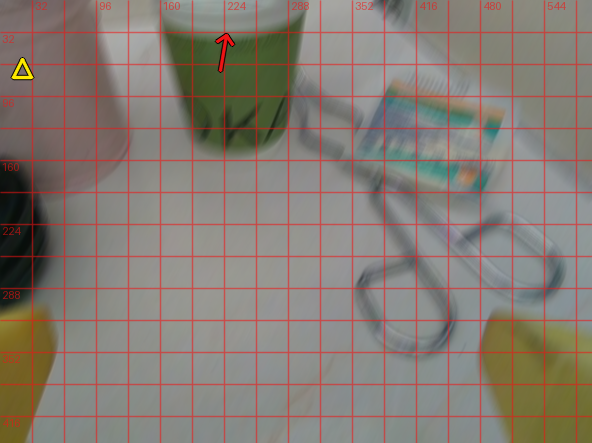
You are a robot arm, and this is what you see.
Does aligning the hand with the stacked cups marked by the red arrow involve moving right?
No.
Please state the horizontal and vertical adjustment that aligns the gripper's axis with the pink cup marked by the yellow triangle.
Approximately 4.7 inches left and 1.0 inches up.
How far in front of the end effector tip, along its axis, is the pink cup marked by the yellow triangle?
Estimated 5.5 inches.
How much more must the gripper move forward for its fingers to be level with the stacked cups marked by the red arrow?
5.7 inches from the fingertips.
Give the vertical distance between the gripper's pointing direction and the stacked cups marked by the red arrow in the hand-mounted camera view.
Looks like 1.6 inches up.
